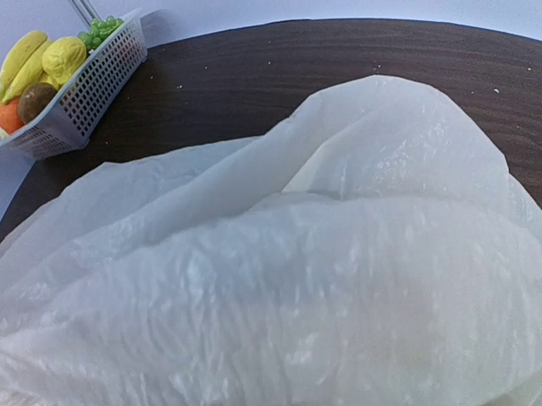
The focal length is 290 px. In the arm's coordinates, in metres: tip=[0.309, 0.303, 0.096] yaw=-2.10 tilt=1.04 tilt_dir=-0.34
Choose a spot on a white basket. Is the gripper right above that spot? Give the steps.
White basket: pixel (63, 127)
Going straight down, the gripper lands at: (320, 361)
Offset right in the picture ≈ -0.333 m
Offset up in the picture ≈ 0.276 m
Picture right, in the arm's axes = (cos(yaw), sin(yaw)) = (cos(-2.10), sin(-2.10)) = (-0.505, -0.863)
Picture up, in the arm's axes = (-sin(yaw), cos(yaw)) = (0.863, -0.505)
Move = offset right · picture right + offset up · picture up = -0.333 · (-0.505, -0.863) + 0.276 · (0.863, -0.505) = (0.406, 0.148) m
New position = tip + move = (0.309, 0.303) + (0.406, 0.148) = (0.715, 0.451) m
Length of the move = √(0.406² + 0.148²) = 0.432 m
Lined up (within 0.02 m)? 0.432 ≥ 0.02, so no
